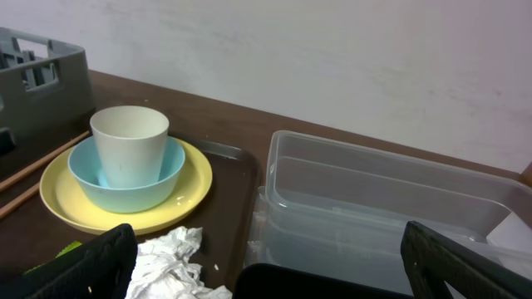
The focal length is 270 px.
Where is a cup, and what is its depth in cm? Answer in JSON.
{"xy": [130, 127], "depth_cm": 30.3}
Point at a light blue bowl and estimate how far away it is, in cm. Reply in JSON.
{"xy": [131, 199], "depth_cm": 27.4}
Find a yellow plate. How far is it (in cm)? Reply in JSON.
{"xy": [65, 200], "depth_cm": 28.5}
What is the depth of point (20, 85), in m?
0.333
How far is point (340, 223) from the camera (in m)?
0.217
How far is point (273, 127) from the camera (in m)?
0.553
